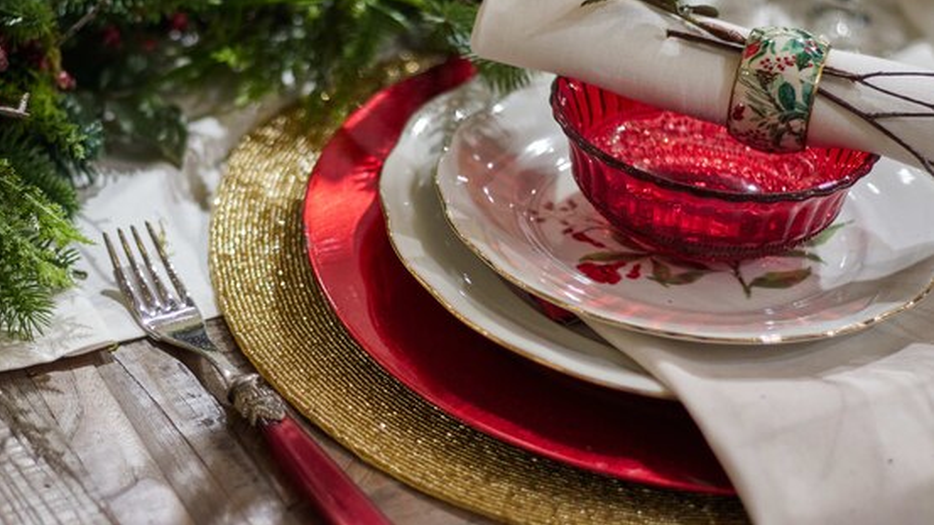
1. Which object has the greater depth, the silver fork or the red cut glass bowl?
the red cut glass bowl
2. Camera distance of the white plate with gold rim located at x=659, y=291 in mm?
776 millimetres
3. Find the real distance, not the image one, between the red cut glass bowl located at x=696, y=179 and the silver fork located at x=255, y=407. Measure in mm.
244 millimetres
